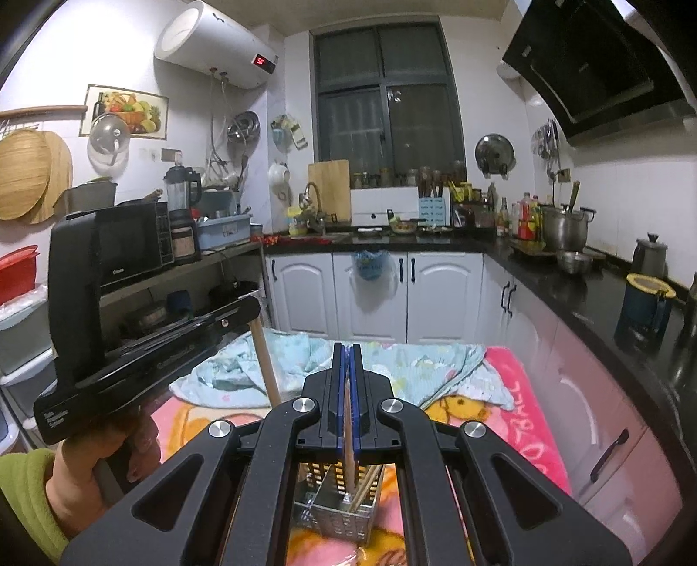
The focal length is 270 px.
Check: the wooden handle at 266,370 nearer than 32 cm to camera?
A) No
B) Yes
B)

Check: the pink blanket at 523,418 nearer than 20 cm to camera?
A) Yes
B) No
B)

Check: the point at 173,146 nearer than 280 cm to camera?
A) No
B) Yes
B)

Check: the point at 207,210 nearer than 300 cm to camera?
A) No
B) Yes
B)

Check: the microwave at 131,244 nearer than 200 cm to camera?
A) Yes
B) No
A)

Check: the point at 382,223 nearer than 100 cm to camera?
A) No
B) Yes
A)

